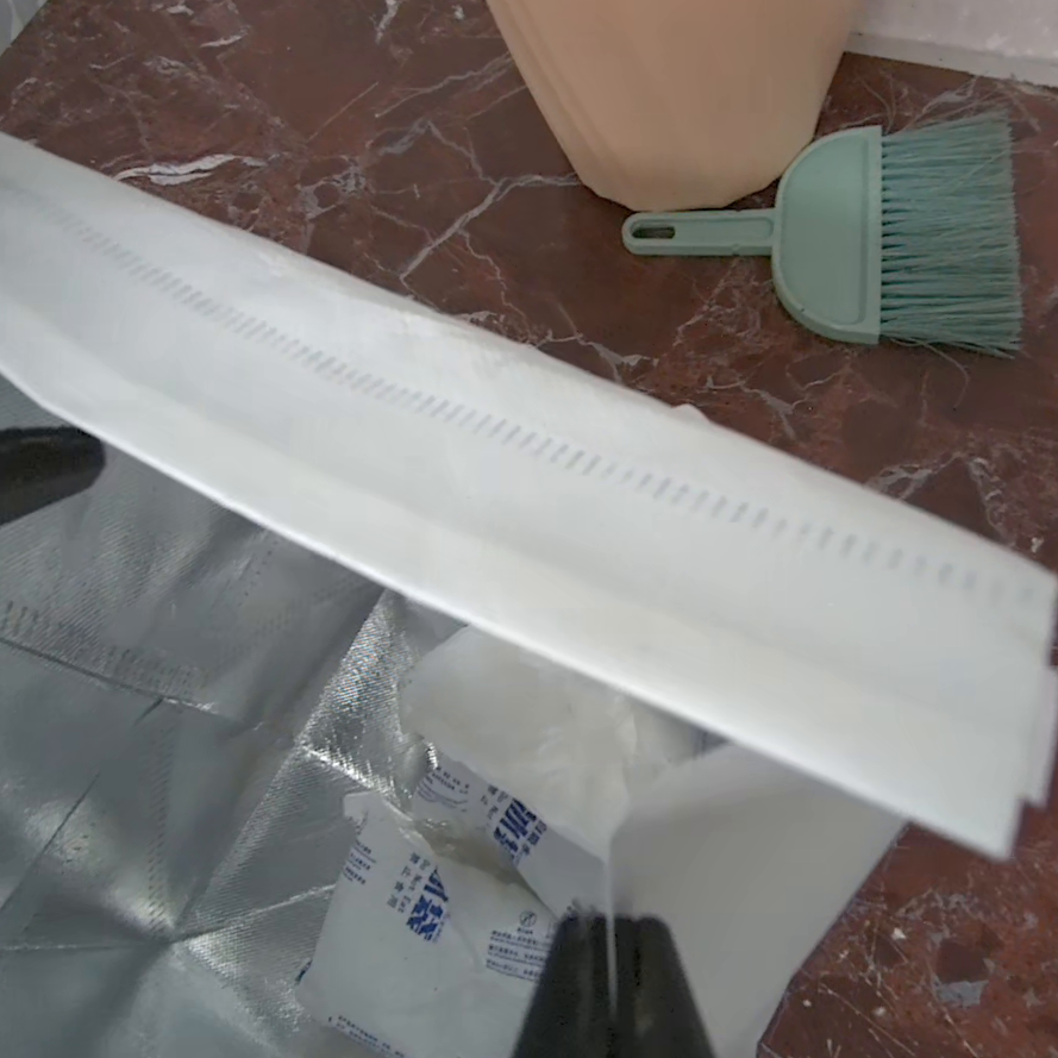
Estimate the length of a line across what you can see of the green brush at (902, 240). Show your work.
True size ≈ 15.4 cm
Endpoints: (697, 255), (1015, 232)
Size in pixels = sqrt((1015 - 697)^2 + (255 - 232)^2) = 319 px
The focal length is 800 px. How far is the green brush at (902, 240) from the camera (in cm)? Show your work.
Distance from the camera = focal length * true size / size in pixels = 800 * 15.4 / 319 = 38.6 cm
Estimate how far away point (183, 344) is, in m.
0.106
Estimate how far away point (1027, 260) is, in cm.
39.3
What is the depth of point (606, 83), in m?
0.349
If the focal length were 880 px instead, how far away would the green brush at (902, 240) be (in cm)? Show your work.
Distance from the camera = focal length * true size / size in pixels = 880 * 15.4 / 319 = 42.5 cm
